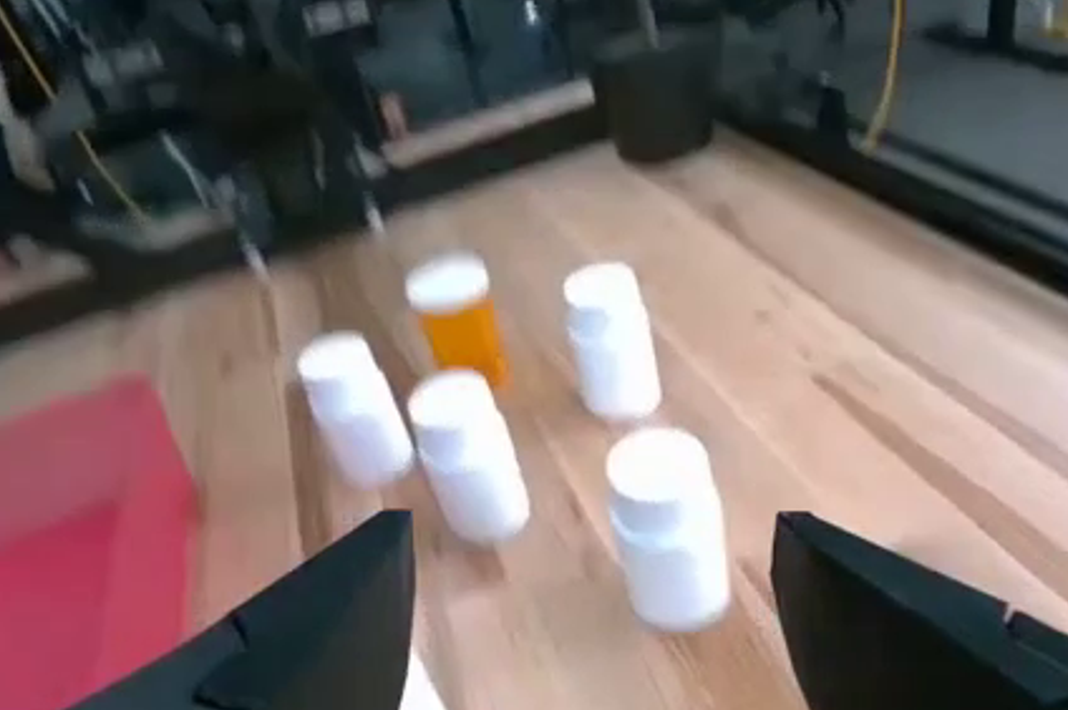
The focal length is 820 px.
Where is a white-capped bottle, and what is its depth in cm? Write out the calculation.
Pixel: (459, 426)
Edges: (441, 373), (496, 540)
Span in pixels = √((496 - 441)² + (540 - 373)²) = 176 px
Physical span ≈ 7.9 cm
Distance from the camera = focal length · physical span / span in pixels = 820 · 7.9 / 176 = 36.8 cm
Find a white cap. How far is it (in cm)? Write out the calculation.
Pixel: (449, 283)
Edges: (409, 303), (483, 266)
Span in pixels = √((483 - 409)² + (303 - 266)²) = 83 px
Physical span ≈ 4.7 cm
Distance from the camera = focal length · physical span / span in pixels = 820 · 4.7 / 83 = 46.4 cm
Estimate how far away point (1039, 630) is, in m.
0.072
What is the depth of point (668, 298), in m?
0.509
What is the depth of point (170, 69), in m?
0.478
